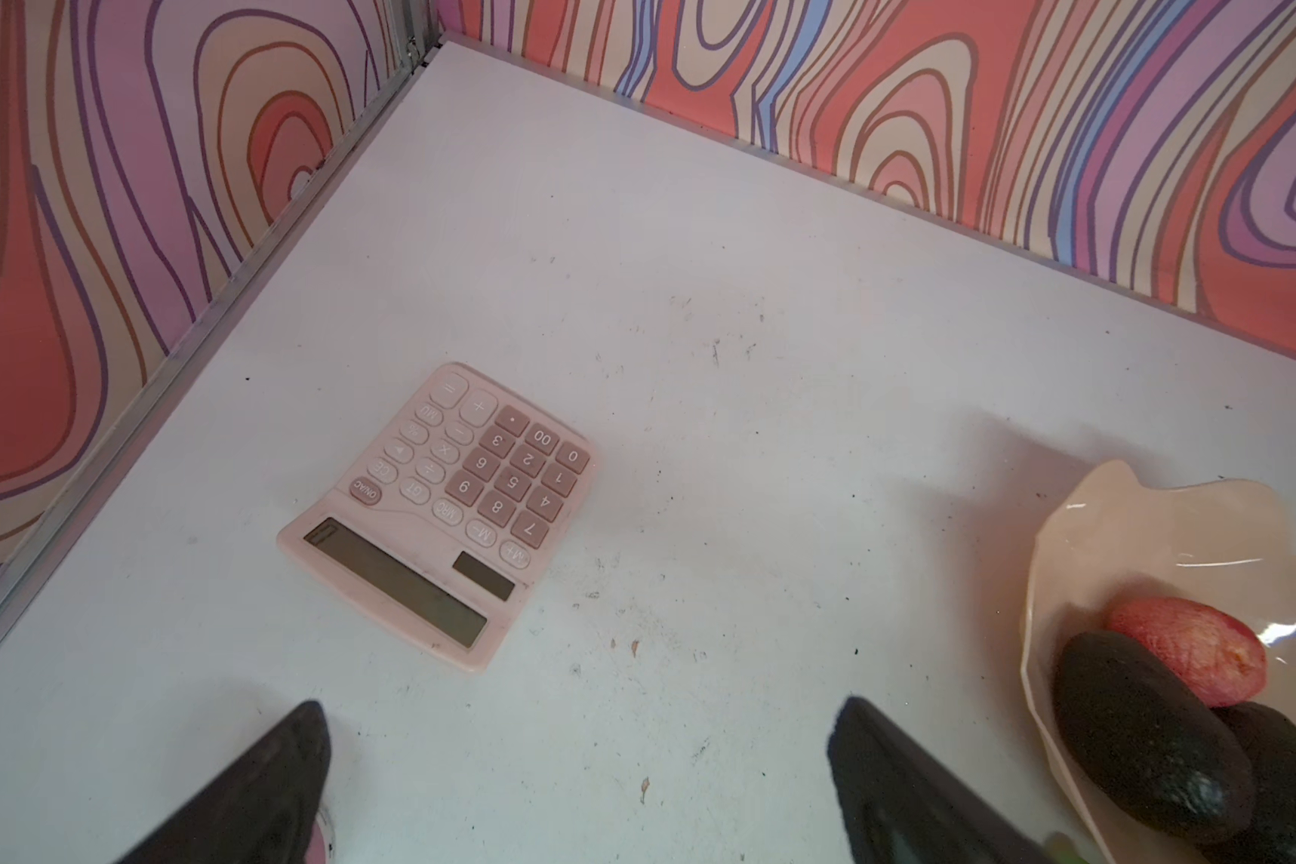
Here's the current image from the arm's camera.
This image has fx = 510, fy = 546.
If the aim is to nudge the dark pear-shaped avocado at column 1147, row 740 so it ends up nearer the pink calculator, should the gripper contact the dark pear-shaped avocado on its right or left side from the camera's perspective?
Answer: Right.
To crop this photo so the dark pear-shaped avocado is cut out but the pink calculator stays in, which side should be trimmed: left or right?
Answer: Right.
